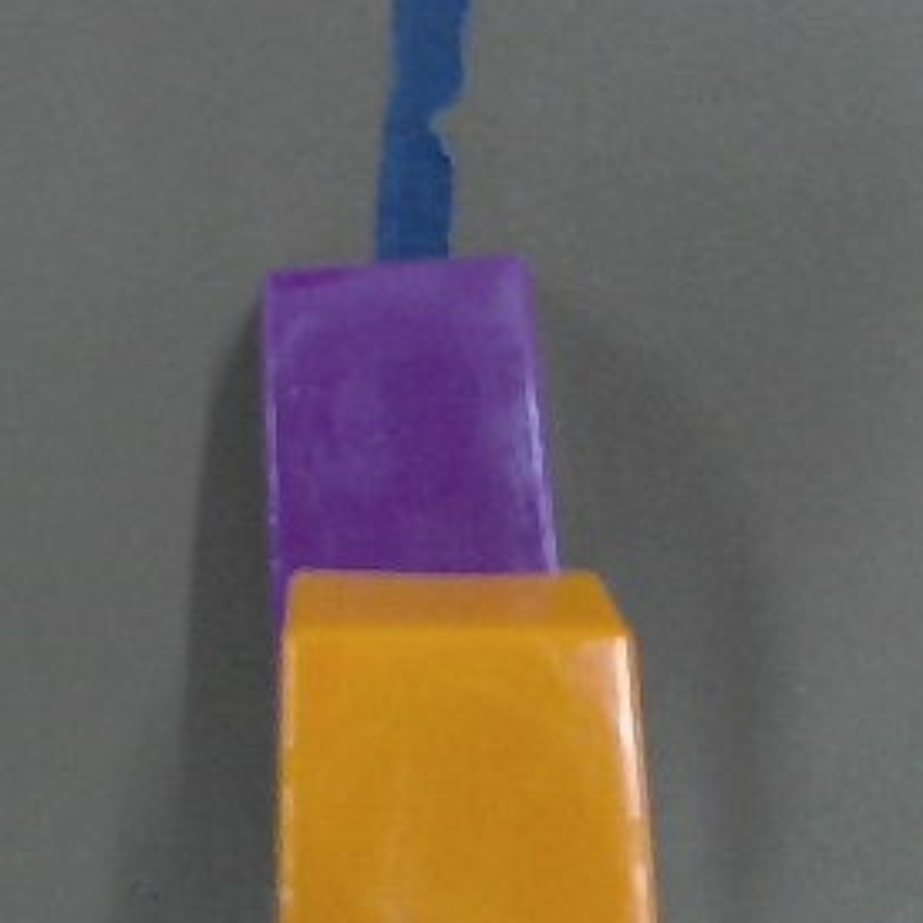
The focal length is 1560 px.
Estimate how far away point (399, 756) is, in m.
0.137
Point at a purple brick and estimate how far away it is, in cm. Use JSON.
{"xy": [405, 402], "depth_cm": 17.5}
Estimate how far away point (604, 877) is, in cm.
13.3
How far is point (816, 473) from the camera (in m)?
0.199
